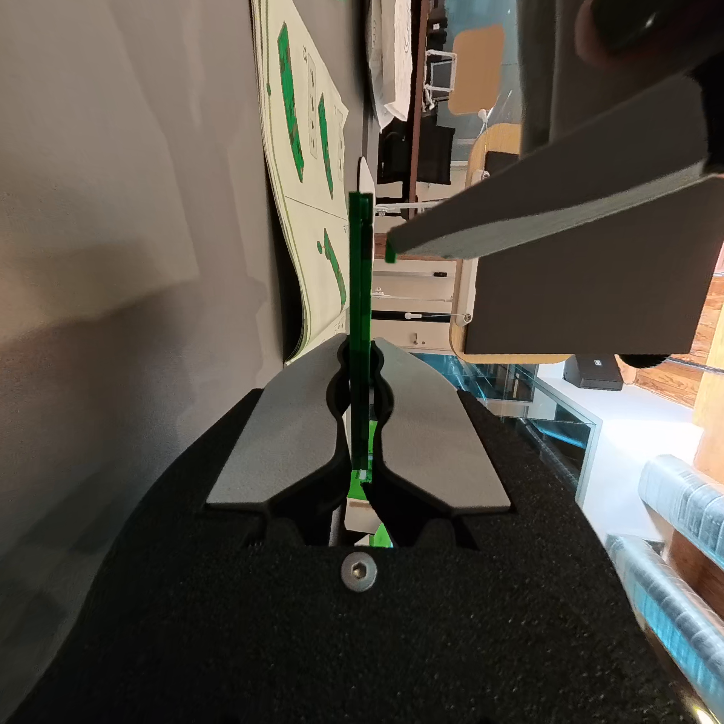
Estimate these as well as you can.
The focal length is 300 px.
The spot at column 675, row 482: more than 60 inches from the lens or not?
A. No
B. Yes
B. Yes
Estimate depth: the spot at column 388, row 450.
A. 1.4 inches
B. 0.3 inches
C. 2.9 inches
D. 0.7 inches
C. 2.9 inches
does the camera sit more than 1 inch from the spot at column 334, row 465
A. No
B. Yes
B. Yes
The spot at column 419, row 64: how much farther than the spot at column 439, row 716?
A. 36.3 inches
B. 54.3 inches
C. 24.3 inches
B. 54.3 inches
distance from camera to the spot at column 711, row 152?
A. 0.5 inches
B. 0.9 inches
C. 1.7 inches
C. 1.7 inches
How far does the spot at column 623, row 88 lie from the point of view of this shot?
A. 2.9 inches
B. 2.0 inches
B. 2.0 inches
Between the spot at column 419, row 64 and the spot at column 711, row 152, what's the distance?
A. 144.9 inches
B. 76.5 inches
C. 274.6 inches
B. 76.5 inches
